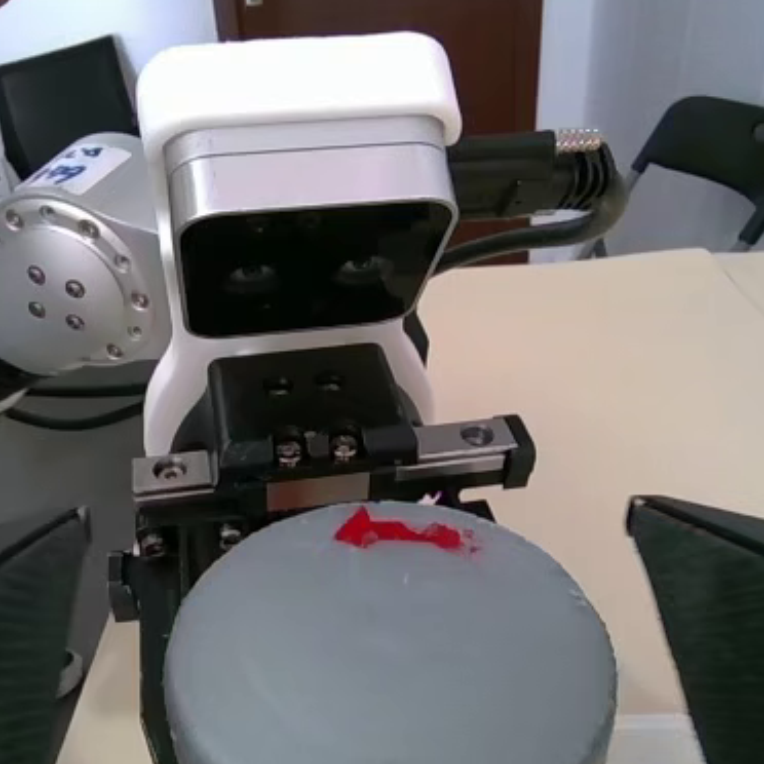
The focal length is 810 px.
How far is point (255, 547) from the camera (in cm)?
9.7
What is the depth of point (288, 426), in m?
0.15
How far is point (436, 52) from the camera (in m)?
0.12
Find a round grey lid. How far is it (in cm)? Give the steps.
Position in the image: (391, 678)
Endpoints: (167, 699), (615, 699)
Size in the image = 615 - 167 = 448 px
True size ≈ 4.6 cm
Depth = focal length · true size / size in the image = 810 · 4.6 / 448 = 8.3 cm
